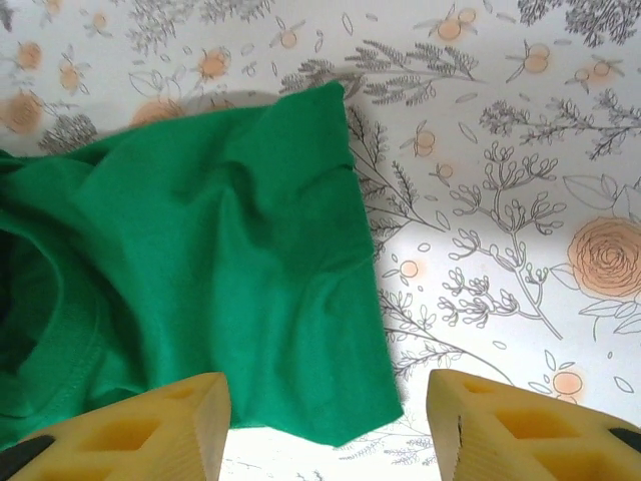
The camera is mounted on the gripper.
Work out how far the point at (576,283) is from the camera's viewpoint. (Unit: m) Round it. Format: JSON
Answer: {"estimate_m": 0.19}
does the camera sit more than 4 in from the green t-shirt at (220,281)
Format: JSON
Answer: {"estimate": true}
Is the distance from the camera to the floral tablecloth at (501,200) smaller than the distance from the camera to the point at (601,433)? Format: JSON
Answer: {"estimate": false}
